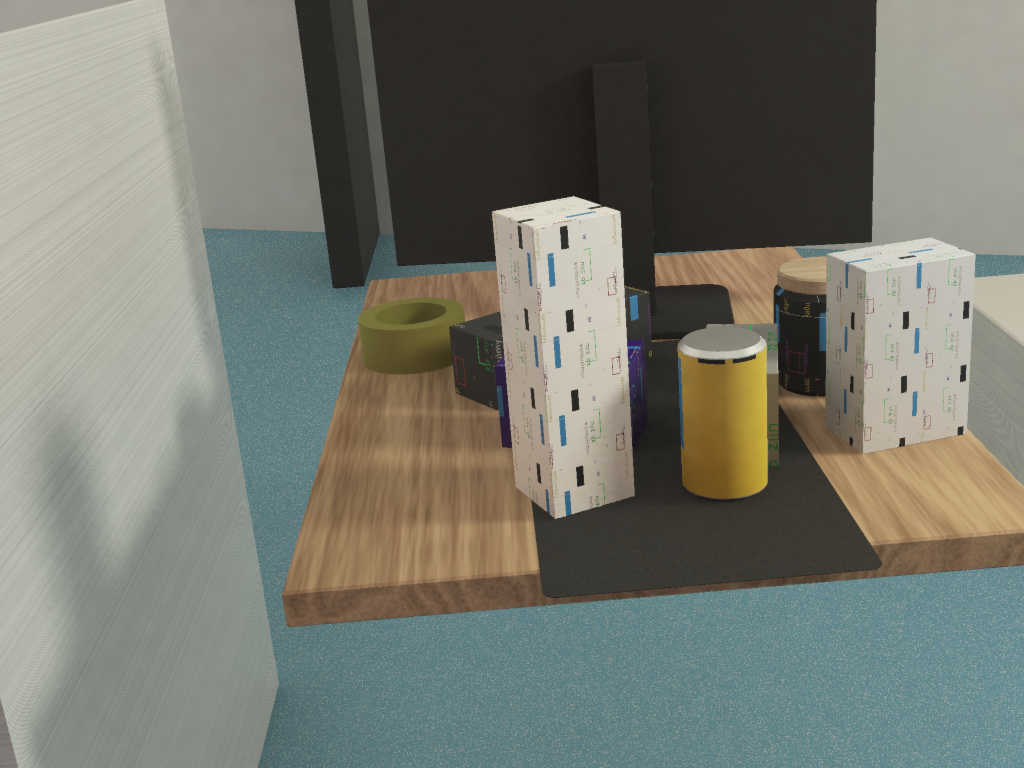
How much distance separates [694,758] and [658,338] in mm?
619

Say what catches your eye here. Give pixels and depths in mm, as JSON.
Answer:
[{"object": "can", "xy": [723, 413], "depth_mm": 941}]

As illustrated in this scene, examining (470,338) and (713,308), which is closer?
(470,338)

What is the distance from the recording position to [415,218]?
1404 millimetres

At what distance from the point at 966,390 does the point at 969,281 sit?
9.3cm

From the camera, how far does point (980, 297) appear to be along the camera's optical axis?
243.8cm

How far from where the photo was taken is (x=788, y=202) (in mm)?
1355

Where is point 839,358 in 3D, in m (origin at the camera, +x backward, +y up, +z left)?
(-1.043, 0.021, -0.270)

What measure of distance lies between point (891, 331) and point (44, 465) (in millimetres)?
688

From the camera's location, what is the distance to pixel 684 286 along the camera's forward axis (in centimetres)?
148.3

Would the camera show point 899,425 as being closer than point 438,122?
Yes

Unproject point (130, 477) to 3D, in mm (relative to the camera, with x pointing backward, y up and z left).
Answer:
(-1250, -92, 377)

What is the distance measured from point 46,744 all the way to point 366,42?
11.926 ft

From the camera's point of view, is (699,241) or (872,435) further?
(699,241)

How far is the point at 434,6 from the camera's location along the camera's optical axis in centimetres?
132.1

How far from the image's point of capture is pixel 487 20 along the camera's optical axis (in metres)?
1.321

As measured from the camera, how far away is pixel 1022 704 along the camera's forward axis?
1.694m

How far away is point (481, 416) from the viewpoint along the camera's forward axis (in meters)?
1.178
